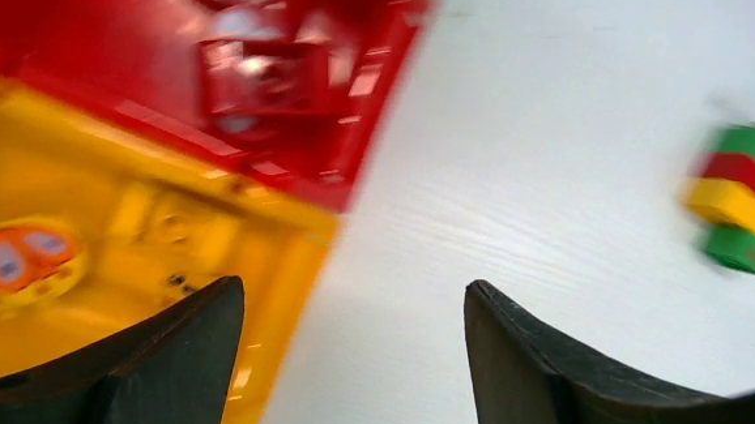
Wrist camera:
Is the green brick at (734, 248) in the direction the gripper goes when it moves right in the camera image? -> yes
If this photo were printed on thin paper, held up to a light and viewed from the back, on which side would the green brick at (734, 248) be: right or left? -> left
